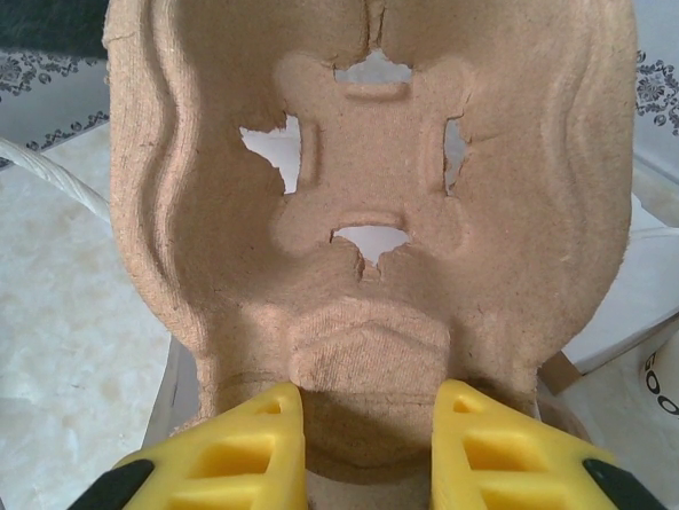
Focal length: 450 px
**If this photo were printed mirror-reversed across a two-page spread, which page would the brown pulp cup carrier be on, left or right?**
left

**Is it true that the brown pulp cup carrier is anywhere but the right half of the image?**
no

